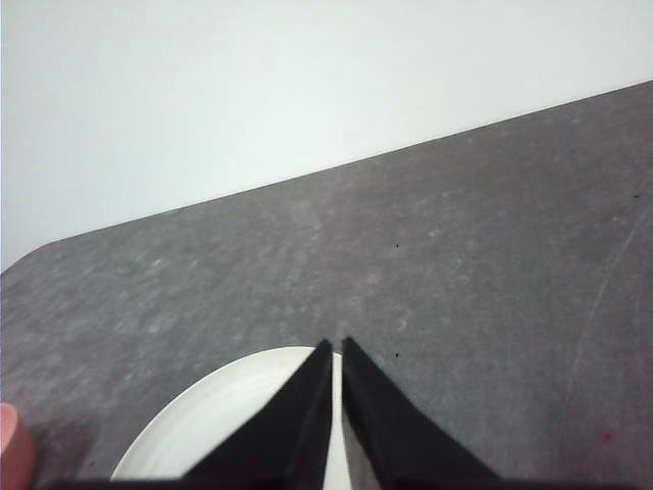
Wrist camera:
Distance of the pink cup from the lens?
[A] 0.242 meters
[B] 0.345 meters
[B]
